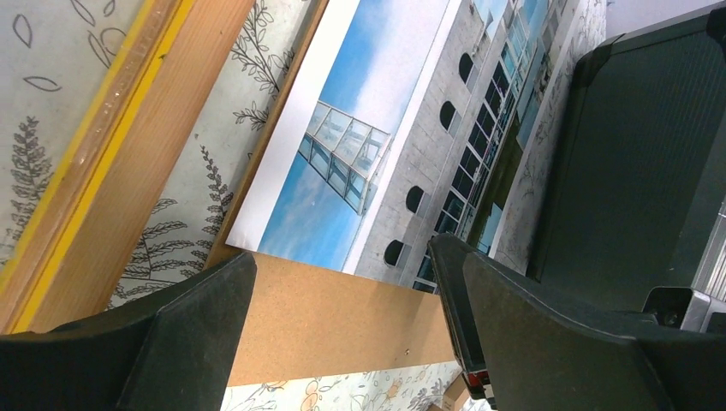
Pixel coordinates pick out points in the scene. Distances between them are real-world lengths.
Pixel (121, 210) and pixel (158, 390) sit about 2 inches from each other.
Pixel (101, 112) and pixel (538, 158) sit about 17 inches from each other.
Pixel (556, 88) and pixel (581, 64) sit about 3 inches from each other.
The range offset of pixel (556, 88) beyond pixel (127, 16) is 12 inches.
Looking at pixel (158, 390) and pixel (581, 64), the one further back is pixel (581, 64).
